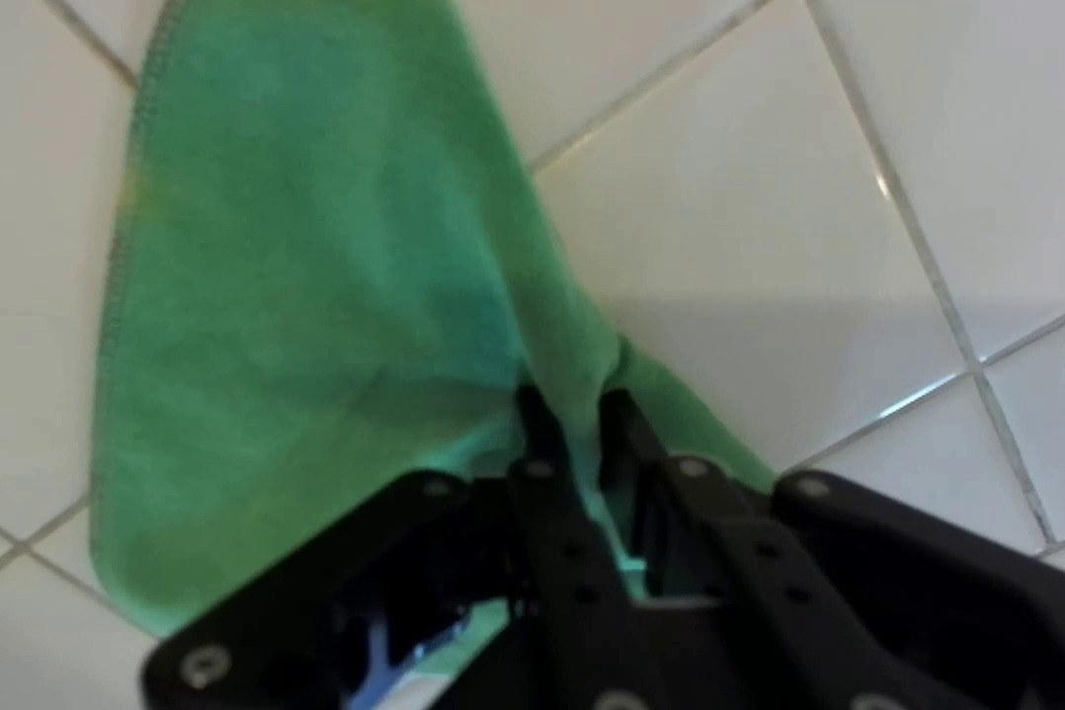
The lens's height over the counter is 149 mm.
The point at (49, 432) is 0 mm above the counter.
